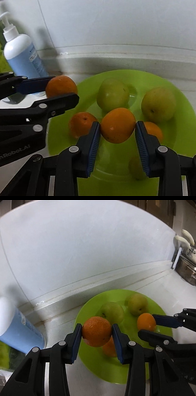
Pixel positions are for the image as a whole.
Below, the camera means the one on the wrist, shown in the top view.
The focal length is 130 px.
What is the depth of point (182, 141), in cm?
14.8
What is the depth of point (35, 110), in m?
0.09
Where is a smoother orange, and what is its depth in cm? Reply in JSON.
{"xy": [117, 130], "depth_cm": 10.9}
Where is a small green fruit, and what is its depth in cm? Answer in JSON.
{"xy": [135, 165], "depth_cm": 12.6}
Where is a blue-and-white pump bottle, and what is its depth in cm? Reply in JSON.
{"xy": [21, 54], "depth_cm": 16.7}
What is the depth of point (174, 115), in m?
0.18
